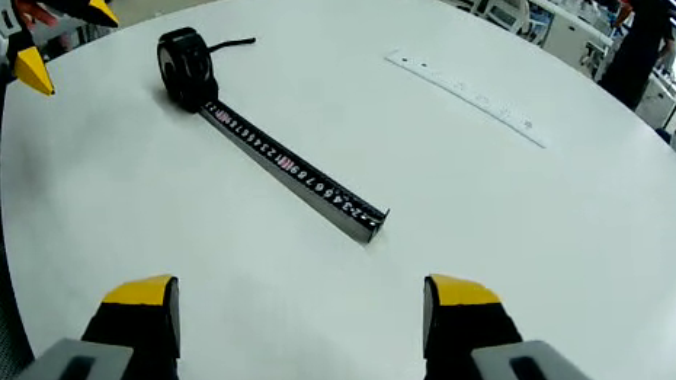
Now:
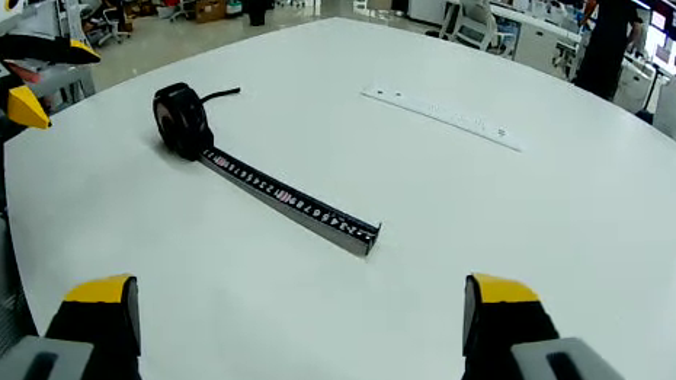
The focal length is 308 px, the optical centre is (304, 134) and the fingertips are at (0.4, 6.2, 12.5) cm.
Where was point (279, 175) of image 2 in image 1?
[285, 138]
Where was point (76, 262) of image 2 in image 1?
[62, 216]
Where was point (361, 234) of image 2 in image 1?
[365, 219]
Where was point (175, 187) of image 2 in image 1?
[173, 140]
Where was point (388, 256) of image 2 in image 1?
[392, 246]
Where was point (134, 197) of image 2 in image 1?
[127, 148]
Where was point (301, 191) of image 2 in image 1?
[305, 160]
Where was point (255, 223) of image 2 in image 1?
[254, 191]
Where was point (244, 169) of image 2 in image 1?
[247, 128]
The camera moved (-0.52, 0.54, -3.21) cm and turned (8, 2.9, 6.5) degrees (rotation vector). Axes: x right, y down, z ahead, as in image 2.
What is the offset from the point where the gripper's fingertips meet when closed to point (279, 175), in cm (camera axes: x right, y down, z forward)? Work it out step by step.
Match in image 1: (285, 138)
Lens distortion: small
With the camera's turn undone = (285, 138) rotated by (-8, -2.9, -6.5) degrees = (272, 184)
Disparity in y = 184 - 175 = 9 px, too small to triangulate
Depth ≈ 35.1 cm
Right of the camera = (x - centre x) * depth / focal length = (279 - 304) * 35.1 / 308 = -2.8 cm
Down from the camera = (y - centre y) * depth / focal length = (175 - 134) * 35.1 / 308 = 4.7 cm
Offset = (right, down, depth) - fingertips = (-2.8, 4.7, 35.1) - (0.4, 6.2, 12.5) = (-3.2, -1.5, 22.6) cm
Is that point where the fingertips would close? no
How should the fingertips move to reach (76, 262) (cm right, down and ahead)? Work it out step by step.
Match in image 1: (62, 216)
Lens distortion: too large to triangulate
Depth ≈ 22.2 cm
Right of the camera ≈ -22.4 cm
Down from the camera ≈ 12.6 cm
Offset = (right, down, depth) - fingertips = (-22.4, 12.6, 22.2) - (0.4, 6.2, 12.5) = (-22.8, 6.4, 9.7) cm
Is that point where the fingertips would close? no
